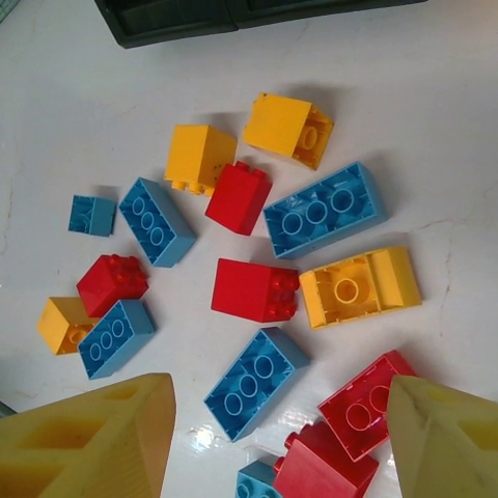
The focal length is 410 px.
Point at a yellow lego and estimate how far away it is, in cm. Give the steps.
Pixel: (374, 282)
Edges: (304, 299), (413, 273)
Span in the image = √((413 − 304)² + (299 − 273)²) = 112 px
True span ≈ 5.9 cm
Depth = focal length × true span ÷ span in the image = 410 × 5.9 ÷ 112 = 21.6 cm
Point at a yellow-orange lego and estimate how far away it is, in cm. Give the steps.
Pixel: (200, 149)
Edges: (193, 193), (207, 126)
Span in the image = √((207 − 193)² + (193 − 126)²) = 68 px
True span ≈ 4.4 cm
Depth = focal length × true span ÷ span in the image = 410 × 4.4 ÷ 68 = 26.5 cm
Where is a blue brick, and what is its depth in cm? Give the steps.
Pixel: (258, 378)
Edges: (221, 425), (290, 339)
Span in the image = √((290 − 221)² + (425 − 339)²) = 110 px
True span ≈ 6.7 cm
Depth = focal length × true span ÷ span in the image = 410 × 6.7 ÷ 110 = 25.0 cm
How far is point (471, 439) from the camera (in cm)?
6.6
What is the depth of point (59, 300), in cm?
34.2
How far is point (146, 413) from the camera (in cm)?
7.6
